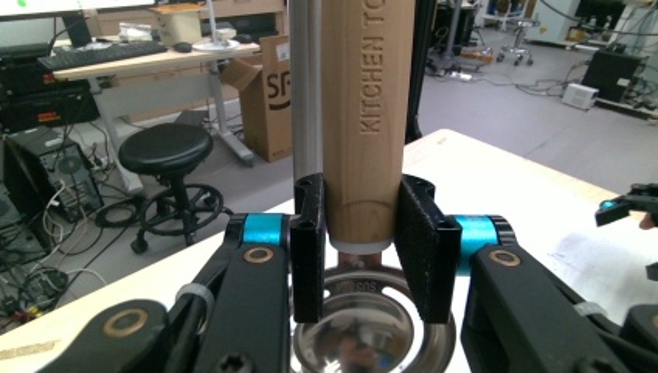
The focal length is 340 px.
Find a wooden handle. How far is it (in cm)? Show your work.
Location: (365, 117)
Edges: (323, 127), (404, 127)
Span in pixels = 404 - 323 = 81 px
Actual span ≈ 2.2 cm
Distance = focal length × actual span / span in pixels = 340 × 2.2 / 81 = 9.2 cm
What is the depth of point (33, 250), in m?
1.300
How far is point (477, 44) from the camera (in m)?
4.203
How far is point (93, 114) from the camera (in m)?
2.130
